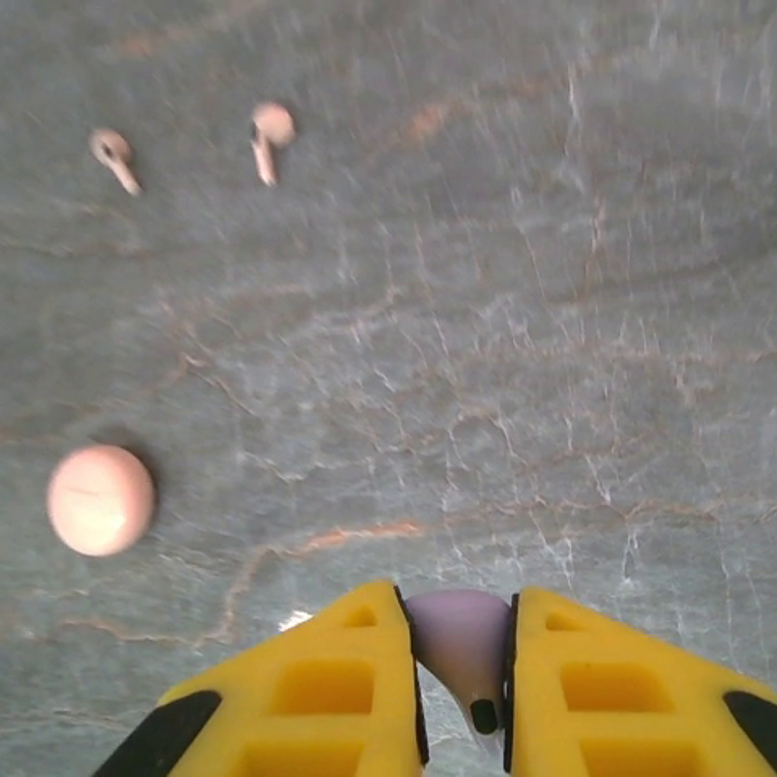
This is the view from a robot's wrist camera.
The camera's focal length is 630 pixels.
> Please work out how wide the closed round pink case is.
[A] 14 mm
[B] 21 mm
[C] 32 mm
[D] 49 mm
D
